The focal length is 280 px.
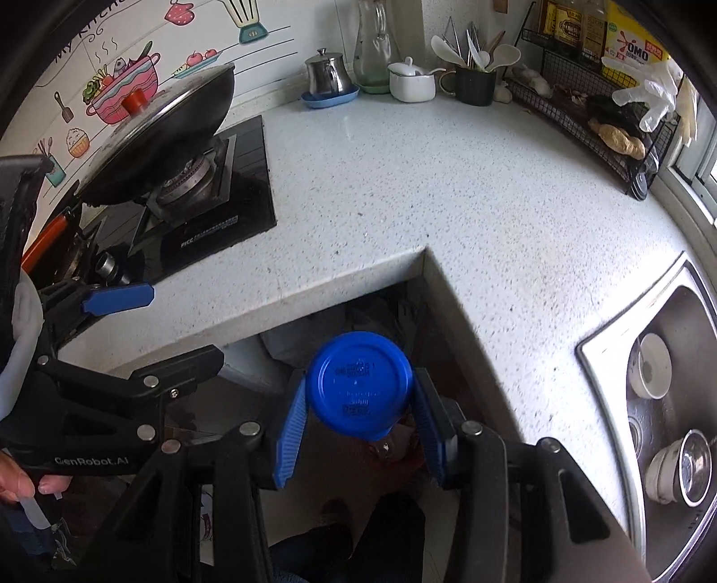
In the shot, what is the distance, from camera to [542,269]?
0.234 m

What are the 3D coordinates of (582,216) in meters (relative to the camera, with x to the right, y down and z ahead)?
(0.294, -0.119, 0.261)

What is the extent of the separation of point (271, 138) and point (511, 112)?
0.502 meters

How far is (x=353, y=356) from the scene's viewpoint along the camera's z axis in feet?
0.370

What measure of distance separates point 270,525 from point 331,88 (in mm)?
1387

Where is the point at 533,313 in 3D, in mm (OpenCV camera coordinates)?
(158, 7, 215)

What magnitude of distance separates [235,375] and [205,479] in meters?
0.469

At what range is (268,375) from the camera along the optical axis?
2.093 feet

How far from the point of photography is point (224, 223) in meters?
0.314

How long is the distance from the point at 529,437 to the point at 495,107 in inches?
24.13

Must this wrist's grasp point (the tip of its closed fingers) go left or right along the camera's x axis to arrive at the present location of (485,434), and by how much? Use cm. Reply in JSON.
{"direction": "right", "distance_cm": 3.5}

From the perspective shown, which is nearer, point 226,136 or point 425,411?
point 425,411

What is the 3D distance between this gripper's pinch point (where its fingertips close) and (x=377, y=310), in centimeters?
57.1

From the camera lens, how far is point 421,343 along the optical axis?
478 mm

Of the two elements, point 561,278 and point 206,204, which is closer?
point 561,278

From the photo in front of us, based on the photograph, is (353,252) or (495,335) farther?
(353,252)

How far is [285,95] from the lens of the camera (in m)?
0.508

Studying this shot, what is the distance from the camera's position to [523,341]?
0.205m

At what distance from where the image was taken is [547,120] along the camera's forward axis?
15.20 inches

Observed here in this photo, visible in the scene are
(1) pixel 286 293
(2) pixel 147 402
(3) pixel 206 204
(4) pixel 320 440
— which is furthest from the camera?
(4) pixel 320 440

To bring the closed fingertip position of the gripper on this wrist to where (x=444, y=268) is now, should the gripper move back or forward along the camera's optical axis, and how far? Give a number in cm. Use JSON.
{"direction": "forward", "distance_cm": 11.9}

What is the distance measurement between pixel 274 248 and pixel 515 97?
25.09 inches

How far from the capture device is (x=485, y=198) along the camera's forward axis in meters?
0.286

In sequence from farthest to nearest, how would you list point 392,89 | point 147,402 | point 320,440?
point 320,440
point 392,89
point 147,402

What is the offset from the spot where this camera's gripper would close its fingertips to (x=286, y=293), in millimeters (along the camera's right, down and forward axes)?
(-73, -49, 129)

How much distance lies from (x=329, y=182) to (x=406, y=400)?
1.004ft

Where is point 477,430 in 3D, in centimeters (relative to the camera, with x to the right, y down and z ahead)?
(3.4, 3.7, 6.9)
